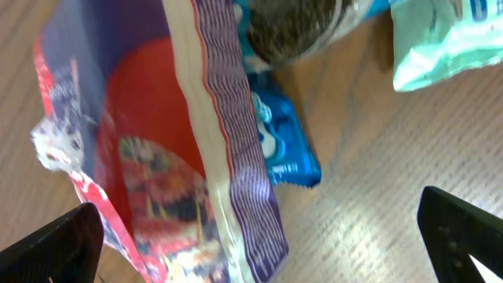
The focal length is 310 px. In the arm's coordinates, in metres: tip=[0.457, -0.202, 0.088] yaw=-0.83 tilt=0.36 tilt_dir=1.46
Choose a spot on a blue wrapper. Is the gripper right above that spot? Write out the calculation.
Blue wrapper: pixel (293, 167)
Where the gripper would land: (263, 197)
Gap right in the picture ≈ 0.005 m
Gap up in the picture ≈ -0.010 m, after correcting for the viewing angle (in raw pixels, the point is above the landing spot)
Picture right, in the arm's axes = (cos(yaw), sin(yaw)) = (cos(-0.83), sin(-0.83)) = (0.675, -0.738)
Picture up, in the arm's axes = (-sin(yaw), cos(yaw)) = (0.738, 0.675)
Move = gap right × picture right + gap up × picture up = 0.005 × (0.675, -0.738) + (-0.010) × (0.738, 0.675) = (-0.004, -0.010) m
Goal = tip + move = (0.457, -0.202) + (-0.004, -0.010) = (0.453, -0.212) m
Distance to move = √((-0.004)² + (-0.010)²) = 0.011 m
Lined up (within 0.02 m)? 0.011 < 0.02, so yes
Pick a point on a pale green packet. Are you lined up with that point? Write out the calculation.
Pale green packet: pixel (484, 14)
Where the gripper would land: (263, 197)
Gap right in the picture ≈ 0.076 m
Gap up in the picture ≈ 0.066 m
Picture right, in the arm's axes = (cos(yaw), sin(yaw)) = (cos(-0.83), sin(-0.83)) = (0.675, -0.738)
Picture up, in the arm's axes = (-sin(yaw), cos(yaw)) = (0.738, 0.675)
Move = gap right × picture right + gap up × picture up = 0.076 × (0.675, -0.738) + 0.066 × (0.738, 0.675) = (0.100, -0.012) m
Goal = tip + move = (0.457, -0.202) + (0.100, -0.012) = (0.557, -0.214) m
Distance to move = √(0.100² + (-0.012)²) = 0.101 m
Lined up (within 0.02 m)? 0.101 ≥ 0.02, so no
